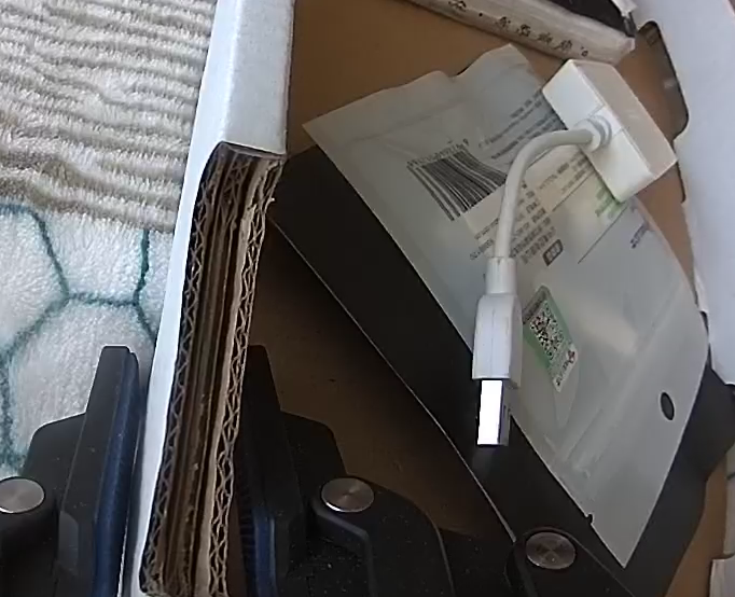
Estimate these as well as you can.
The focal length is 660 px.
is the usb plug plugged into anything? no, its metal end is loose and not plugged into anything.
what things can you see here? a cardboard box, a white usb adapter, a plastic pouch, a fuzzy blanket and black gripper jaws
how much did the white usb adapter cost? can't tell from the photo
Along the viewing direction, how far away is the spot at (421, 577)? 7.2 cm.
